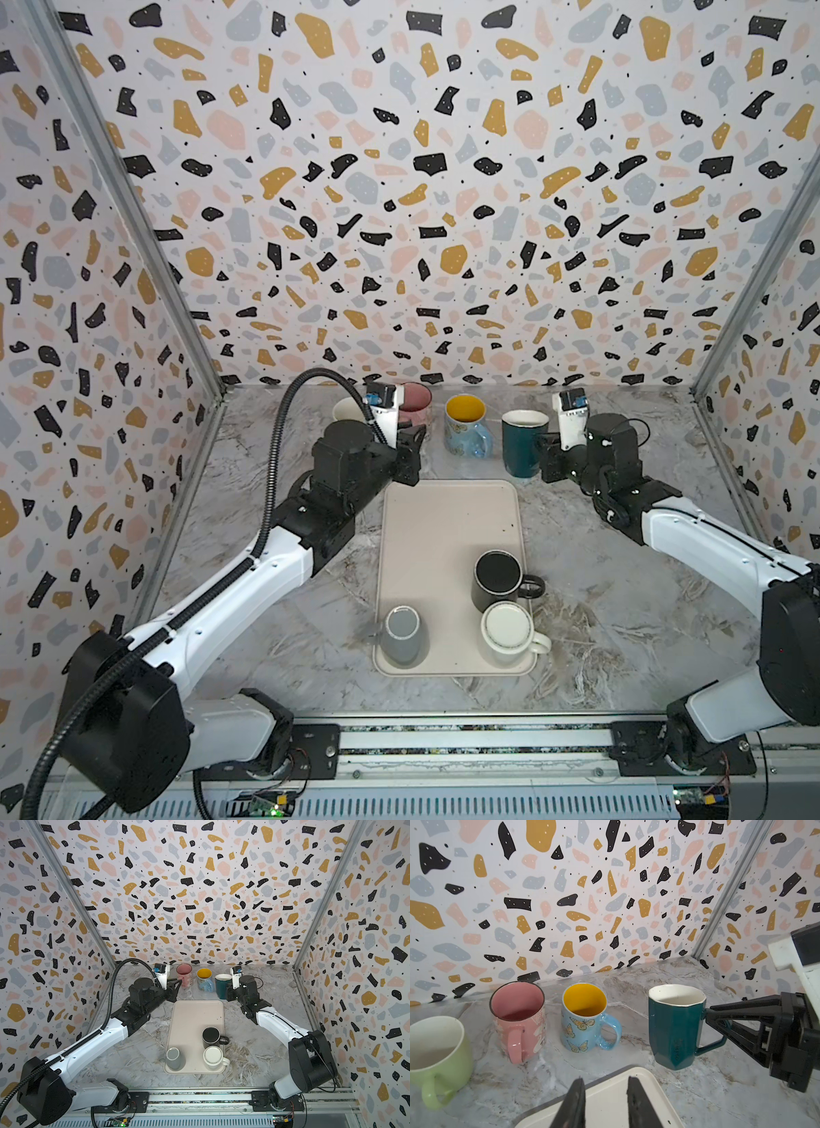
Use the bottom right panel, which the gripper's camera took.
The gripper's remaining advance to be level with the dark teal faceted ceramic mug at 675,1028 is 156 mm.
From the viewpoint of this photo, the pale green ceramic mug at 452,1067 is 279 mm away.
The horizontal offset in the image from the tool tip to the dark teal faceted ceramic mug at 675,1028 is 100 mm right.
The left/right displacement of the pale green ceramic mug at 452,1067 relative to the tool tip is 217 mm left.
